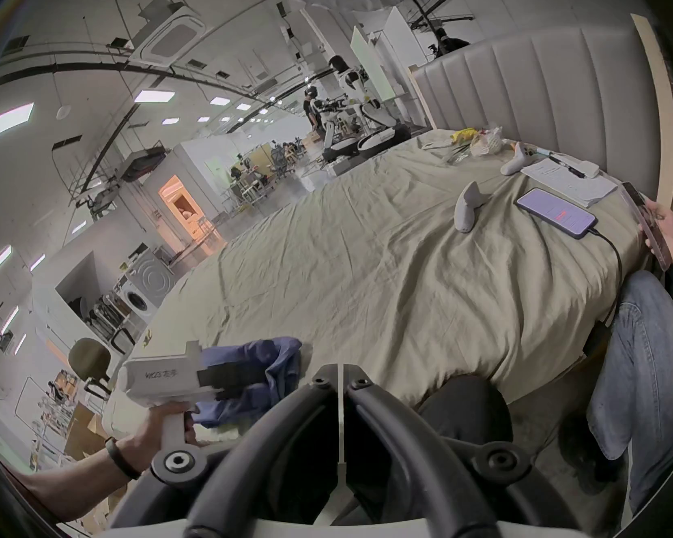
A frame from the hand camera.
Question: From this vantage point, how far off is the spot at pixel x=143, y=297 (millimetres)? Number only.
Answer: 2160

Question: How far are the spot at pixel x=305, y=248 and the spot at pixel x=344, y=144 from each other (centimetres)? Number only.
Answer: 373.2

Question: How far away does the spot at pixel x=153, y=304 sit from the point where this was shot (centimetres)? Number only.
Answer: 222.9

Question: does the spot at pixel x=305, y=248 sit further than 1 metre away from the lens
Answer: no

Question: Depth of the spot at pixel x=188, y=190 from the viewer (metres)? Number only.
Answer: 6.256

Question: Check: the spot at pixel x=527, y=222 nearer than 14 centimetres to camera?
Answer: no

